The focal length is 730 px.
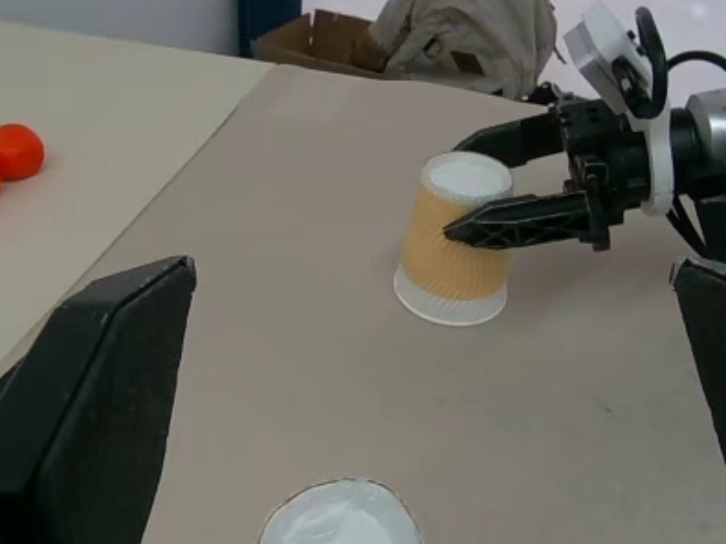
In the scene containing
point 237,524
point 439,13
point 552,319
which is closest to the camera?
point 237,524

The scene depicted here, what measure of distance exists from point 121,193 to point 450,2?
0.727 m

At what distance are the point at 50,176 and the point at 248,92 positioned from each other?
0.213 metres

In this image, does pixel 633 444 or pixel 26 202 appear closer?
pixel 633 444

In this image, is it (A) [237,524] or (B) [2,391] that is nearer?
(B) [2,391]

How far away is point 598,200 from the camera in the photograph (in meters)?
0.386

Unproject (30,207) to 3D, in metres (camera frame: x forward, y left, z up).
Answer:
(0.498, 0.230, 0.045)

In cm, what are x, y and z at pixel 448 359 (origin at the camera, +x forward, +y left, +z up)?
(41.3, -4.8, -4.9)

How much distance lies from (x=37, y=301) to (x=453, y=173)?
0.838 ft

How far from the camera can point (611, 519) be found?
1.107ft

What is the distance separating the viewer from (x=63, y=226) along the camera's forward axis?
0.487m

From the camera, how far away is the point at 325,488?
250 millimetres

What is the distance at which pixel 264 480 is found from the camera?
34.2cm

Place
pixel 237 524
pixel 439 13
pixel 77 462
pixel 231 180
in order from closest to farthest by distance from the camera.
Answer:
pixel 77 462
pixel 237 524
pixel 231 180
pixel 439 13

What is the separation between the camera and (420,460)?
0.358 m

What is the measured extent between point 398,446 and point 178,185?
278mm

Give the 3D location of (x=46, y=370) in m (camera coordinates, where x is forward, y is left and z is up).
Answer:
(0.069, 0.030, -0.009)

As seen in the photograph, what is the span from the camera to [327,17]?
1.347 m

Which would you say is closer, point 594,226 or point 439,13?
point 594,226

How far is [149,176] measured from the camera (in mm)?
544

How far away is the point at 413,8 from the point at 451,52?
3.87 inches

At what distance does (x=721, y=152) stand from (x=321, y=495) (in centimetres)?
28.6

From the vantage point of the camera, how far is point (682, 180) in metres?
0.397
